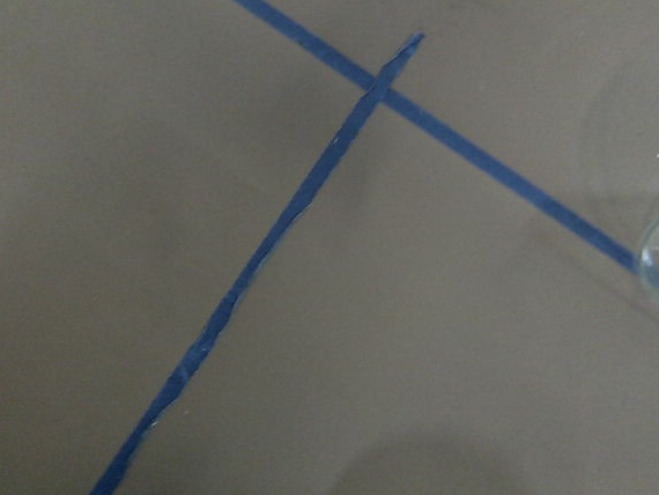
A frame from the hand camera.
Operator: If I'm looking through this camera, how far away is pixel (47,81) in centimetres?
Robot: 27.2
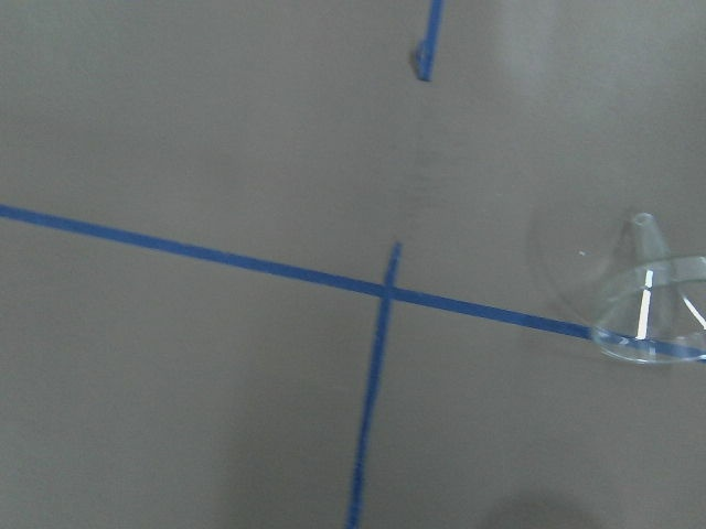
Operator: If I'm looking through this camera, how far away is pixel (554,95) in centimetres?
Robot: 43.7
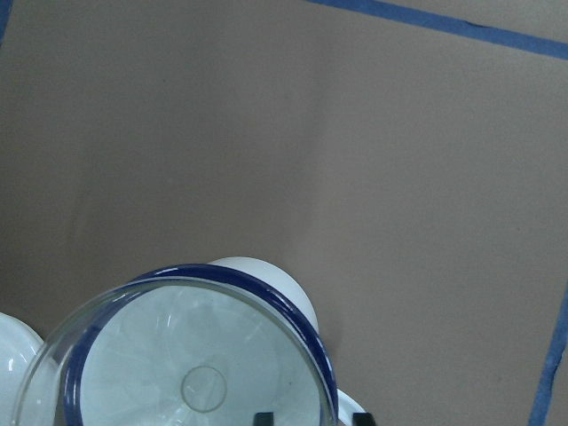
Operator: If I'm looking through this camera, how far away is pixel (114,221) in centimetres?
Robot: 27.0
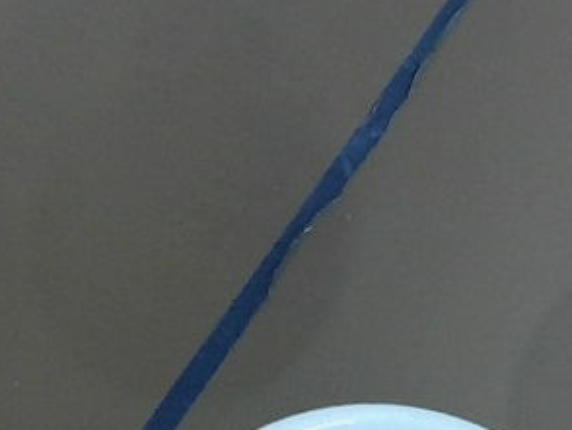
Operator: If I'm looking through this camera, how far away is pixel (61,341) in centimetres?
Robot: 32.3
